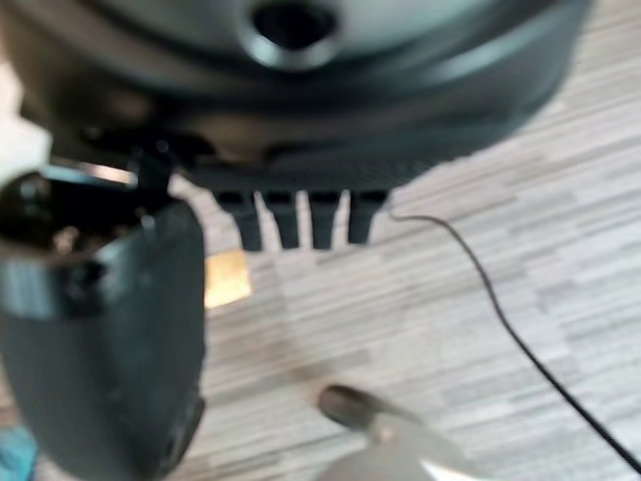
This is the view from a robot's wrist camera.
Compare the spot at x=376, y=400 with the spot at x=52, y=179: which one is closer to the camera?
the spot at x=52, y=179

Camera-to-spot at x=457, y=296 range? Report lengths in cm. Roughly is fine.
66 cm

Say the depth of the spot at x=114, y=170. Report lengths in cm. Roughly is fine.
7 cm

Depth to the spot at x=86, y=395, please. Report lengths in cm. Roughly is fine.
7 cm

How much distance lies between the spot at x=376, y=400 and the spot at x=86, y=395, point to point? Report lengths in cm. Roughly is fine.
62 cm

Depth to the spot at x=194, y=170, please. Report lengths in cm. Roughly is fine.
7 cm

How far back from the lens is the spot at x=129, y=87? Report lengths in cm. Roughly is fine.
5 cm

